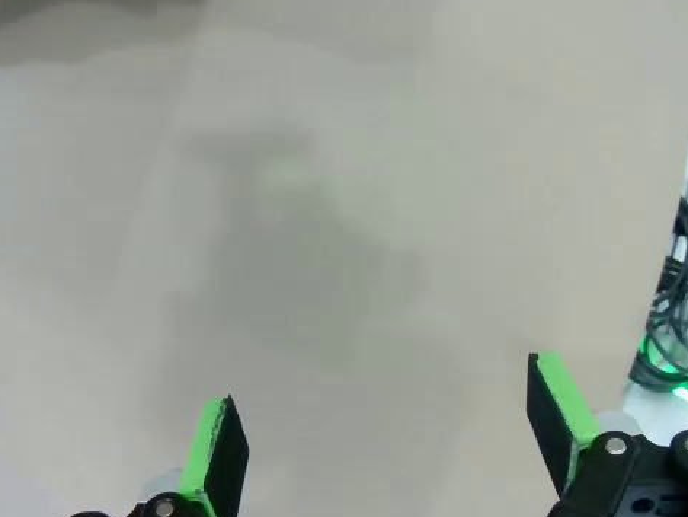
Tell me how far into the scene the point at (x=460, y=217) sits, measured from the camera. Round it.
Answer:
33 cm, roughly.
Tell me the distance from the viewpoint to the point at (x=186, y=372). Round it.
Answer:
Approximately 33 cm.
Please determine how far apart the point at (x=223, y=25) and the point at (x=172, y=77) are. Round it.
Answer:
Straight line: 4 cm.
